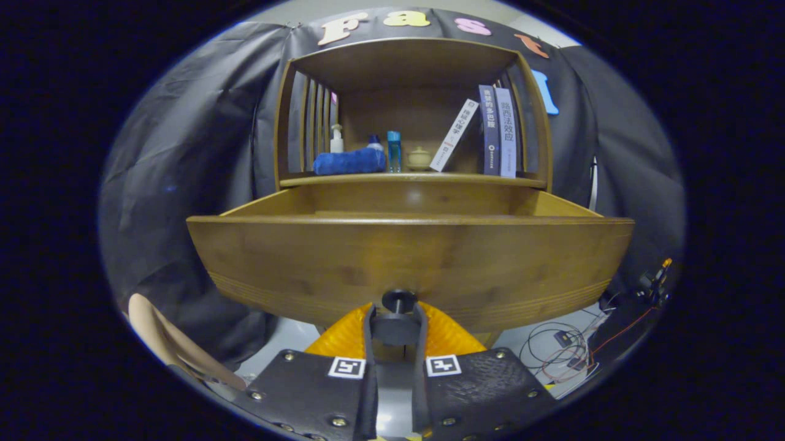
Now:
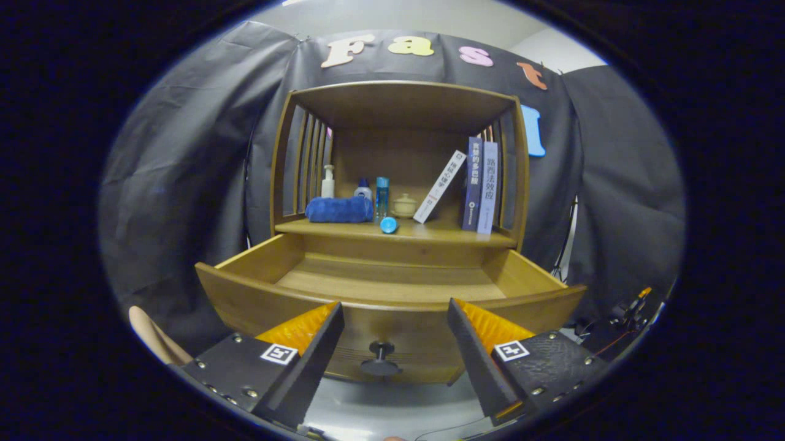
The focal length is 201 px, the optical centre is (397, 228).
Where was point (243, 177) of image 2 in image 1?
[250, 153]
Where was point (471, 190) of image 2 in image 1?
[489, 133]
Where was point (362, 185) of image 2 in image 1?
[372, 141]
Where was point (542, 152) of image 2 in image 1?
[555, 110]
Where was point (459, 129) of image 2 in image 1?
[467, 84]
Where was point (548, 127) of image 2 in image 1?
[557, 89]
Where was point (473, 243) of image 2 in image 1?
[499, 180]
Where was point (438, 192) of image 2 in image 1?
[453, 138]
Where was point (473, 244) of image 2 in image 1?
[498, 181]
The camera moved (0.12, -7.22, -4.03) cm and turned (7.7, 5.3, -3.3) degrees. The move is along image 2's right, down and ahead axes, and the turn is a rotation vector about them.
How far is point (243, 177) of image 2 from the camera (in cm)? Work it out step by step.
In image 1: (250, 153)
Lens distortion: too large to triangulate
Estimated depth ≈ 61.1 cm
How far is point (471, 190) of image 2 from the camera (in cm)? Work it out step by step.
In image 1: (489, 133)
Lens distortion: too large to triangulate
Estimated depth ≈ 45.0 cm
